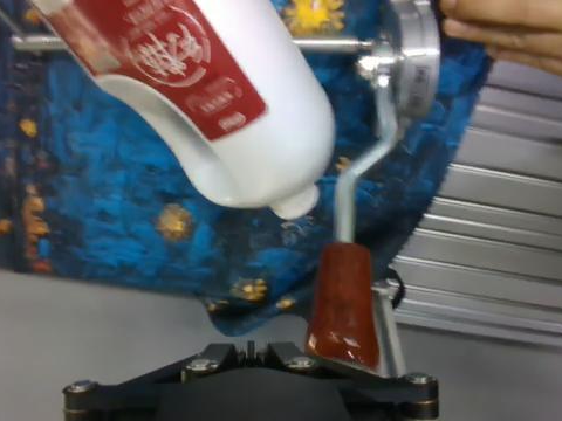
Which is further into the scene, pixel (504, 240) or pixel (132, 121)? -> pixel (504, 240)
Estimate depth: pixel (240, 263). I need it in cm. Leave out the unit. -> 56.2
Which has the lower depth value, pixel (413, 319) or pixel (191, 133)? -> pixel (191, 133)
